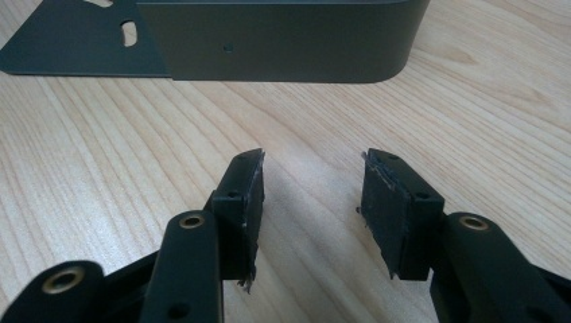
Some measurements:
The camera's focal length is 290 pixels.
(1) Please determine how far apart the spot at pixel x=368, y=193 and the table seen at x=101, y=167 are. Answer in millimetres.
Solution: 109 millimetres
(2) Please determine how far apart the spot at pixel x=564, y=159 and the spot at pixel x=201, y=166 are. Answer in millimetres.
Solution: 148 millimetres
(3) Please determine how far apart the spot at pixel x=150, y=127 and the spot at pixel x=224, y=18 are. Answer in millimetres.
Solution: 58 millimetres
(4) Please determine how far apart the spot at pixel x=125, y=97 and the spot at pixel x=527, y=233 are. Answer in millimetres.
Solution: 179 millimetres
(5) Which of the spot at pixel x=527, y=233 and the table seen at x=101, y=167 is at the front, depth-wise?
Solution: the spot at pixel x=527, y=233
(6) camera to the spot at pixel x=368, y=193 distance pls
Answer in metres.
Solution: 0.088 metres
